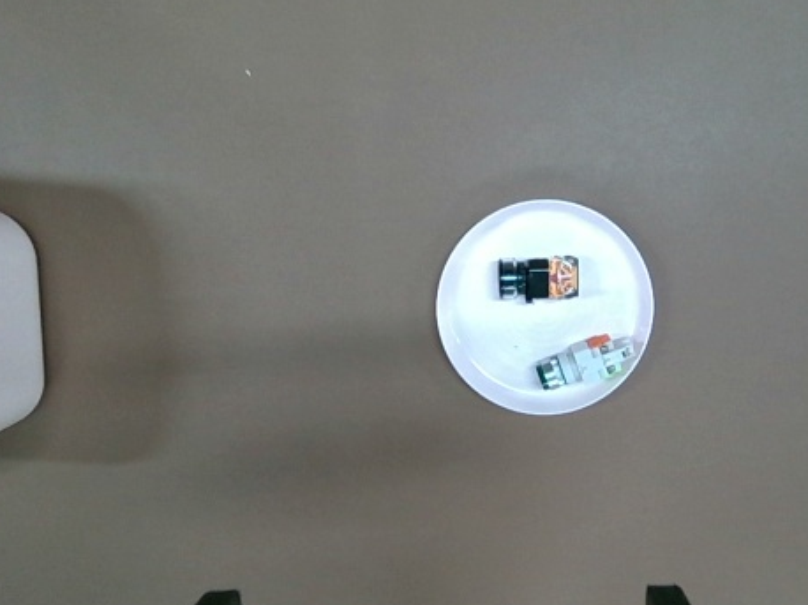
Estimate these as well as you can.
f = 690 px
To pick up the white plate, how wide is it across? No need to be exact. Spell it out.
nineteen centimetres
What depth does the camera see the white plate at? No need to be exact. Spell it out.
sixty centimetres
